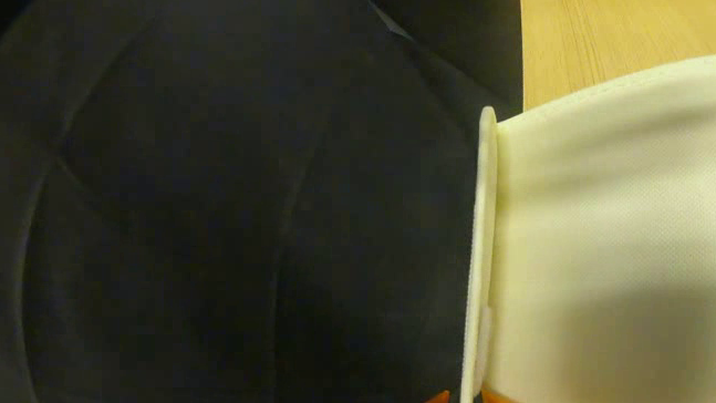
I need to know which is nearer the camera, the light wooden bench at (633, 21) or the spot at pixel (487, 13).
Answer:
The light wooden bench at (633, 21)
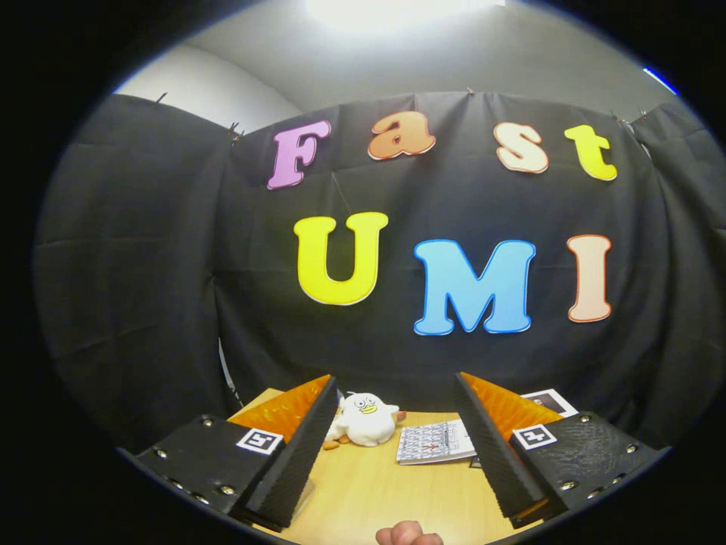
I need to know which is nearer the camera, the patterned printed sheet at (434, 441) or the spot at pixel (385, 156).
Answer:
The patterned printed sheet at (434, 441)
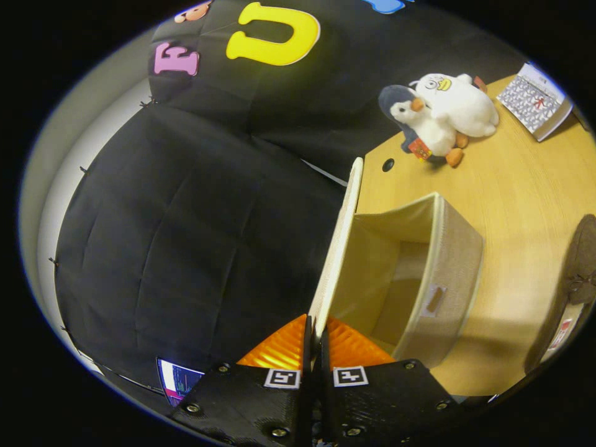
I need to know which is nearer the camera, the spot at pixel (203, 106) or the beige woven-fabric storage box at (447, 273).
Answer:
The beige woven-fabric storage box at (447, 273)
